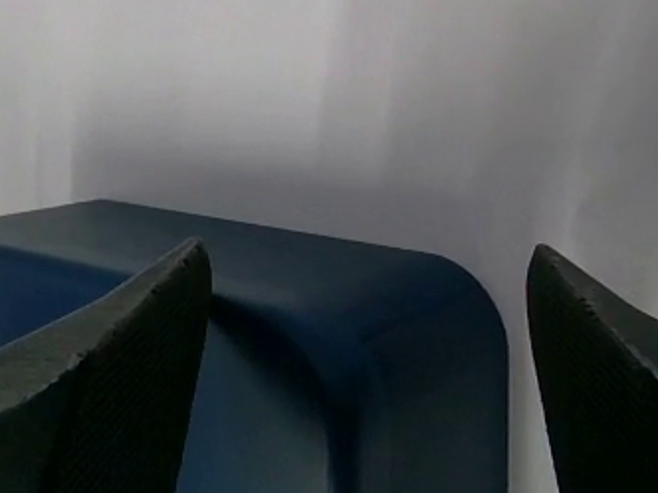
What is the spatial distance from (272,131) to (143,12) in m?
0.067

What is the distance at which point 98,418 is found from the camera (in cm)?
9.4

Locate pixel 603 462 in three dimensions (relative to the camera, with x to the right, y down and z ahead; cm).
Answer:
(3.5, 2.8, 10.0)

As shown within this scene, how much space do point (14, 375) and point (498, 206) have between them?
0.113 meters

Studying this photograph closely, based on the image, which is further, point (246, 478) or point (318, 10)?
point (318, 10)

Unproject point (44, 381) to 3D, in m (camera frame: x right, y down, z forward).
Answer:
(-0.030, 0.014, 0.085)

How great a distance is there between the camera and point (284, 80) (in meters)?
0.209

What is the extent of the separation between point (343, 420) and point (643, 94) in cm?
8.3

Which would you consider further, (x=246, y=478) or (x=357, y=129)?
(x=357, y=129)

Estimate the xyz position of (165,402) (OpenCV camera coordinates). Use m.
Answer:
(-0.025, 0.023, 0.122)

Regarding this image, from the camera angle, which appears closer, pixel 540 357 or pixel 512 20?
pixel 540 357

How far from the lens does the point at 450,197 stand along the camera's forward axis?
0.179 m

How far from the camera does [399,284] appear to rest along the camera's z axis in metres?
0.162

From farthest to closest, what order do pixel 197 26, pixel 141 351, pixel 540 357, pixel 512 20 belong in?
pixel 197 26 > pixel 512 20 > pixel 540 357 > pixel 141 351

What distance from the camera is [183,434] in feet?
0.443

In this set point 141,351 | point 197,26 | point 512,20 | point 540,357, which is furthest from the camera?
point 197,26

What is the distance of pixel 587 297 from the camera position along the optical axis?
0.114 meters

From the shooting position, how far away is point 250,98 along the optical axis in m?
0.219

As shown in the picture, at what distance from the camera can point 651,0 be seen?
140 millimetres

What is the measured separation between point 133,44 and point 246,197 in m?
0.069

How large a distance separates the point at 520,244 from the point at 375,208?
0.135ft

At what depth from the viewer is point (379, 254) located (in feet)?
0.611
